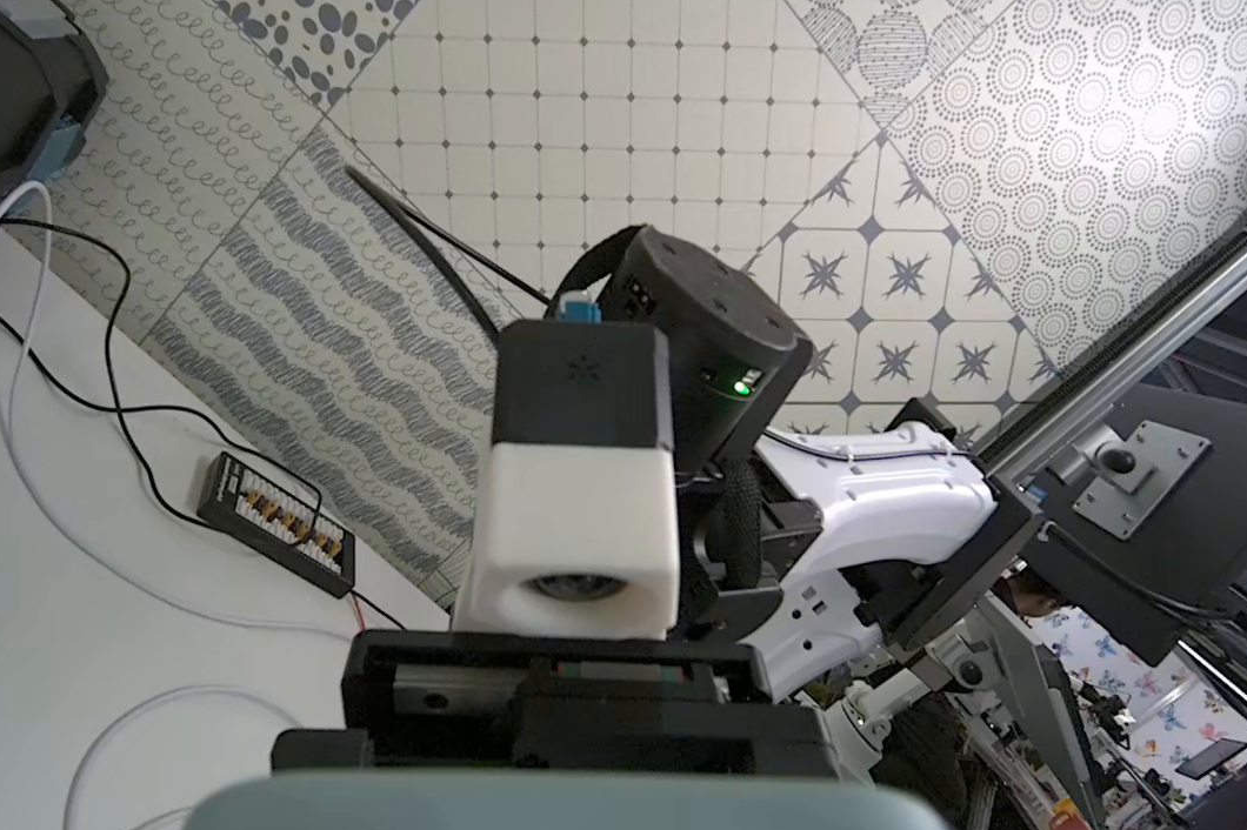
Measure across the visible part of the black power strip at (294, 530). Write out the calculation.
Physical size ≈ 13.8 cm
Edge pixels: (209, 483), (353, 563)
Size in the image = √((353 - 209)² + (563 - 483)²) = 165 px
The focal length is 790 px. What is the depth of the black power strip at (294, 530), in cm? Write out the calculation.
Depth = focal length · physical size / size in the image = 790 · 13.8 / 165 = 66.1 cm
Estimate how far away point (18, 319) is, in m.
0.618
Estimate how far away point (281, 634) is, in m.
0.599
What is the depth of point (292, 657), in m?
0.589
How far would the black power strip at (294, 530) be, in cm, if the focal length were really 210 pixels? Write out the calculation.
Depth = focal length · physical size / size in the image = 210 · 13.8 / 165 = 17.6 cm
